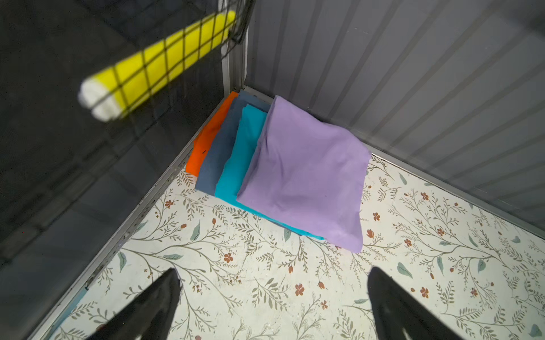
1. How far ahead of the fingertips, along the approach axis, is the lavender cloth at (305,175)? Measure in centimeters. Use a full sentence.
The gripper's remaining advance to be level with the lavender cloth at (305,175) is 22.3 cm.
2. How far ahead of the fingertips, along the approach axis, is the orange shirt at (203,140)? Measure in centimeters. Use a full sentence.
The gripper's remaining advance to be level with the orange shirt at (203,140) is 29.2 cm.
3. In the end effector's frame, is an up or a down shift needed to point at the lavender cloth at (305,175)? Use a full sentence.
In the gripper frame, pointing straight at the lavender cloth at (305,175) requires the gripper to move down.
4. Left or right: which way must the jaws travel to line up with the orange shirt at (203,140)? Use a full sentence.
To bring the tool in line with the orange shirt at (203,140), nudge it left.
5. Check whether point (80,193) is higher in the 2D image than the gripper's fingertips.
Yes.
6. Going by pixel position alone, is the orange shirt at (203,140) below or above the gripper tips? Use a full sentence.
In the photo, the orange shirt at (203,140) is above the gripper tips.
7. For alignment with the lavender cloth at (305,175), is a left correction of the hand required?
No.
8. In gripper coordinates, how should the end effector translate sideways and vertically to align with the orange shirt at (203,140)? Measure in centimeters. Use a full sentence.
To line the gripper up with the orange shirt at (203,140) in its own frame, it should move 12.9 cm left and 3.0 cm down.
